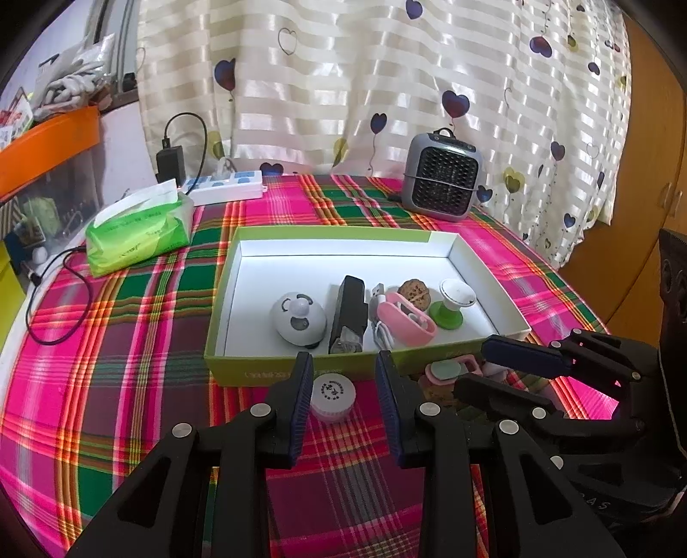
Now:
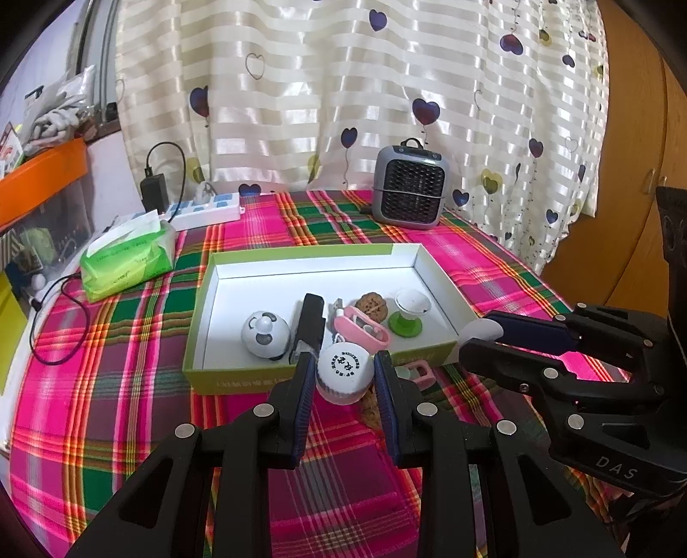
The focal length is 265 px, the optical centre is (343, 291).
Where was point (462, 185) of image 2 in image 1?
[486, 181]
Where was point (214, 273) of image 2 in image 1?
[237, 249]
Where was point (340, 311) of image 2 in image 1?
[382, 297]
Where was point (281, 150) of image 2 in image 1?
[308, 130]
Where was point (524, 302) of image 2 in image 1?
[552, 302]
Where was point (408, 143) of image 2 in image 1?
[441, 132]
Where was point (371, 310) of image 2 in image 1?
[415, 298]
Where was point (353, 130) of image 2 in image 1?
[383, 115]
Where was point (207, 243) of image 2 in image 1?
[227, 219]
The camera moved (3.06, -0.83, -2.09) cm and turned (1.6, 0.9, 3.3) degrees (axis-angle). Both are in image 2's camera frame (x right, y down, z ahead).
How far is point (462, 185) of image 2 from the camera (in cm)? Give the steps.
Match in image 1: (486, 181)
Lens distortion: too large to triangulate
Depth by eye: about 56.6 cm
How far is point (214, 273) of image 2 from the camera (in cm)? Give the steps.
Match in image 1: (237, 249)
Lens distortion: too large to triangulate
Depth by eye: about 25.7 cm
